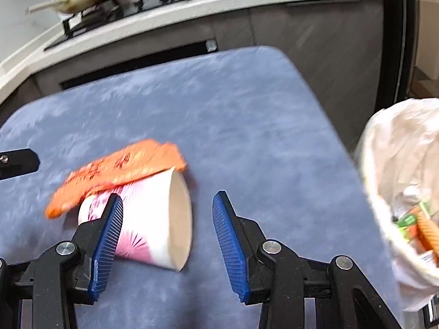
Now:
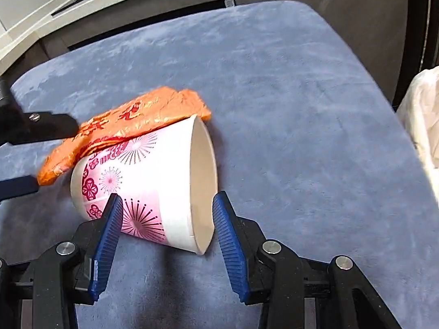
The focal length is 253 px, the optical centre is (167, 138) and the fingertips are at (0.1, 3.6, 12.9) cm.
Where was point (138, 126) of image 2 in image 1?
[130, 175]
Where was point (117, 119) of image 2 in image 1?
[112, 167]
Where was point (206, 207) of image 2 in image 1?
[182, 236]
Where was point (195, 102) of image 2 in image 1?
[174, 156]
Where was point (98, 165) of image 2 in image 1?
[100, 205]
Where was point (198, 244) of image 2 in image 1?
[175, 263]
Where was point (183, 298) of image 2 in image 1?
[167, 303]
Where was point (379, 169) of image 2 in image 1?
[326, 203]
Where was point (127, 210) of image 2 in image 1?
[123, 238]
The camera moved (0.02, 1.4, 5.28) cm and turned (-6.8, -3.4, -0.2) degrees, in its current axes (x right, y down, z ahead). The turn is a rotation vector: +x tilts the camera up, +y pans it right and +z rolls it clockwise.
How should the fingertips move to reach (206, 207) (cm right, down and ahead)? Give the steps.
Match in image 1: (182, 236)
Lens distortion: small
Corrected for the turn = (182, 236) rotated by (6.8, 3.4, 0.2) degrees = (196, 203)
Disparity in x = 196 - 206 = -10 px
Pixels from centre = 196 - 167 = 29 px
Depth = (focal length · move right - pixels from centre · move ahead) / disparity = (253 · 0.02 - 29 · 5.28) / (-10) = (5.06 - 153.12) / (-10) = -148.06 / (-10) = 14.8 cm
Right of the camera ≈ 2.4 cm
Down from the camera ≈ 4.2 cm
From the fingertips = (right, down, depth) - fingertips = (2.4, 4.2, 14.8) - (0.1, 3.6, 12.9) = (2.3, 0.6, 1.9) cm
Between the fingers? no
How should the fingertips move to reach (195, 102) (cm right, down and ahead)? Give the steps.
Match in image 1: (174, 156)
Lens distortion: small
Corrected for the turn = (174, 156) rotated by (6.8, 3.4, 0.2) degrees = (189, 126)
Disparity in y = 126 - 102 = 24 px
Pixels from centre = 126 - 138 = -12 px
Depth = (focal length · move down - pixels from centre · move ahead) / disparity = (253 · 1.4 - (-12) · 5.28) / 24 = (354.2 - (-63.36)) / 24 = 417.56 / 24 = 17.4 cm
Right of the camera = (x - centre x) · depth / focal length = (195 - 167) · 17.4 / 253 = 1.9 cm
Down from the camera = (y - centre y) · depth / focal length = (102 - 138) · 17.4 / 253 = -2.5 cm
From the fingertips = (right, down, depth) - fingertips = (1.9, -2.5, 17.4) - (0.1, 3.6, 12.9) = (1.8, -6.1, 4.5) cm
Between the fingers? no
